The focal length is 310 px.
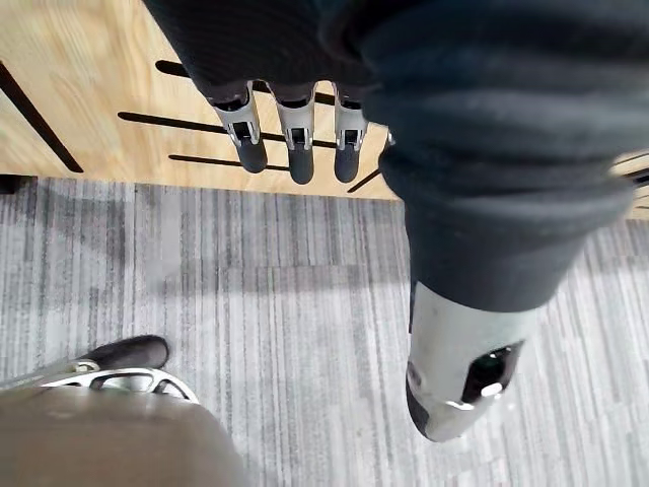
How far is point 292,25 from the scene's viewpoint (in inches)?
2.69

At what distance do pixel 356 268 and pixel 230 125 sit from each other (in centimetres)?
59.2

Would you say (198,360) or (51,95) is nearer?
(51,95)

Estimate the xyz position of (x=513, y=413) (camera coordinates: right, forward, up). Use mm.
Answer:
(489, 835, -434)

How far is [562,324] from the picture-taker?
0.984 meters

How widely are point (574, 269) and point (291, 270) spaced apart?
100.9 centimetres

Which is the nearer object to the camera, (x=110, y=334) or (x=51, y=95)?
(x=51, y=95)

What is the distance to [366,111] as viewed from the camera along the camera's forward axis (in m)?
0.071

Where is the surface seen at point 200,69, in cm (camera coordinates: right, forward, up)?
(-3.8, 8.9, 5.3)

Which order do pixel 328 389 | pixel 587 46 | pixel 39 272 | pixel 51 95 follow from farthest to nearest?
pixel 328 389, pixel 39 272, pixel 51 95, pixel 587 46

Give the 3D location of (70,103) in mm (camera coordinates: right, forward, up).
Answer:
(-259, 302, 147)

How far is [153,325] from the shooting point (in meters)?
0.538

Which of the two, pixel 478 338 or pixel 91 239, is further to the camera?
pixel 91 239

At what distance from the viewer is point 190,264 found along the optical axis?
1.891 feet

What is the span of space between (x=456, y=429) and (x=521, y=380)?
966 millimetres

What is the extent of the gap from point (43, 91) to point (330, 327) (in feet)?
1.832

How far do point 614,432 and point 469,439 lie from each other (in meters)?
0.650

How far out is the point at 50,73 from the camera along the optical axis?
0.261m

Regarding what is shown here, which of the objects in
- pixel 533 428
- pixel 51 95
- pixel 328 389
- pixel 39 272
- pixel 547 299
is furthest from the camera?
pixel 533 428

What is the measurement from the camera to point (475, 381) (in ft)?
0.272

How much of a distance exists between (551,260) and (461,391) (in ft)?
0.144

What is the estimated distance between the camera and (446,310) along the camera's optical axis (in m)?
0.076

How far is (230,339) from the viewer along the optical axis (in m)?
0.581
